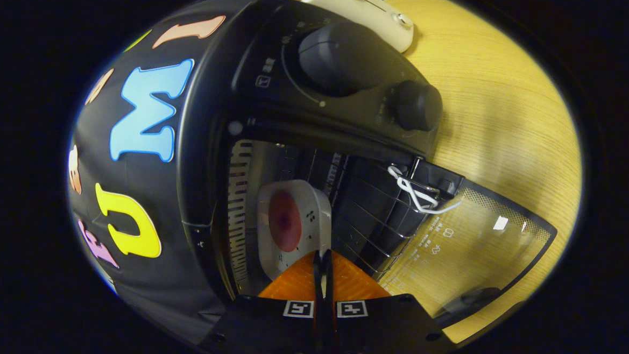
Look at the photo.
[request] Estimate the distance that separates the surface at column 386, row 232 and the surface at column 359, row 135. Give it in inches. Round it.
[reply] approximately 4 in
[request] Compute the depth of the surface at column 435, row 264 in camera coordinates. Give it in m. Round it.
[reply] approximately 0.12 m
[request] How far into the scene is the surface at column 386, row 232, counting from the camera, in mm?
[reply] approximately 141 mm
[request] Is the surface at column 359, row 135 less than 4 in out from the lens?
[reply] yes
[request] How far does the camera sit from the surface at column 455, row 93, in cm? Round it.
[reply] approximately 11 cm
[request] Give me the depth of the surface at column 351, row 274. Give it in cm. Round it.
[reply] approximately 10 cm
